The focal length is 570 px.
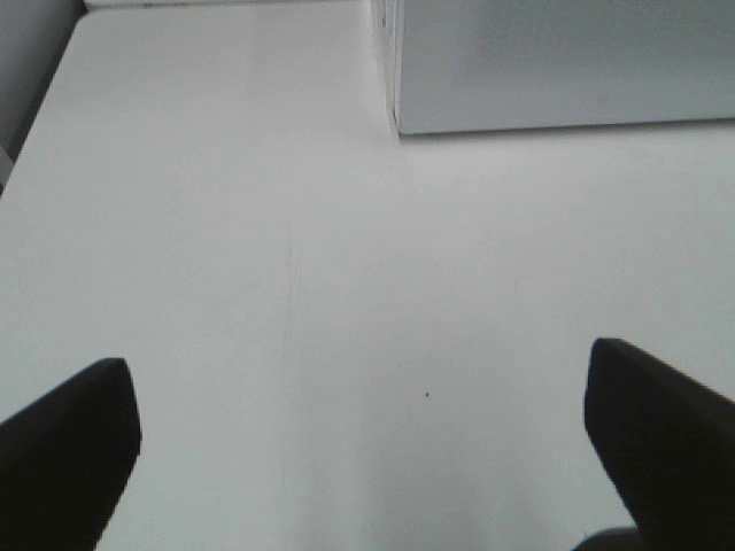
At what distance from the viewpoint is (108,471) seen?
0.11 metres

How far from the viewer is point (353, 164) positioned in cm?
52.0

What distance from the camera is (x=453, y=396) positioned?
1.251 ft

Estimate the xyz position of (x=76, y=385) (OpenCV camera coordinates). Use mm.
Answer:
(-52, 24, 103)

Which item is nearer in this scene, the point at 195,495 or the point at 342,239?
the point at 195,495

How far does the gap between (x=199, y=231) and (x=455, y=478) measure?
280 millimetres

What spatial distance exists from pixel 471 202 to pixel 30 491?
433 millimetres

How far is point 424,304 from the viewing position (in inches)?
16.79

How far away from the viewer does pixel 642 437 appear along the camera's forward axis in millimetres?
102

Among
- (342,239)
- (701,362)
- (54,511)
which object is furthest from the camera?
(342,239)

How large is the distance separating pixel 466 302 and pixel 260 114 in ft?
0.95

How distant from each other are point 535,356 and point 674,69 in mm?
260

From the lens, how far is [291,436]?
0.37 meters

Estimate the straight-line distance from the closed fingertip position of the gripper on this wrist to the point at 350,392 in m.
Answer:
0.27

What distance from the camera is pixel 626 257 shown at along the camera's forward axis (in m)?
0.45

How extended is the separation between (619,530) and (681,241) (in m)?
0.24

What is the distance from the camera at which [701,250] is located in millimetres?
449

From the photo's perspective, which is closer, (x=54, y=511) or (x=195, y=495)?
(x=54, y=511)

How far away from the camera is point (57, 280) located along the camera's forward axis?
0.45m

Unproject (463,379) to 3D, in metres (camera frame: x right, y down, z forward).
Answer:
(0.067, 0.088, 0.389)

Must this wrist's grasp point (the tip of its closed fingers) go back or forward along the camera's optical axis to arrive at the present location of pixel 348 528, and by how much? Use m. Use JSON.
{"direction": "forward", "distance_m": 0.212}

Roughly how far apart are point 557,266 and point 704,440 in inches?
14.67

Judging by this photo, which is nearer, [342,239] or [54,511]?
[54,511]

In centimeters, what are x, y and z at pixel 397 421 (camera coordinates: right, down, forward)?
(2.1, 11.2, 37.1)

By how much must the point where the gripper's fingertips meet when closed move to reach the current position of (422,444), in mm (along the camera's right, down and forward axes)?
(36, 92, 241)

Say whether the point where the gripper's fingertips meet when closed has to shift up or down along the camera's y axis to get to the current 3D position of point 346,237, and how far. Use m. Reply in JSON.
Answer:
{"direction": "up", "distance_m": 0.043}

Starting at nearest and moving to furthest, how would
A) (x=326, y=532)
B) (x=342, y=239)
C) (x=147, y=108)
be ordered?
1. (x=326, y=532)
2. (x=342, y=239)
3. (x=147, y=108)
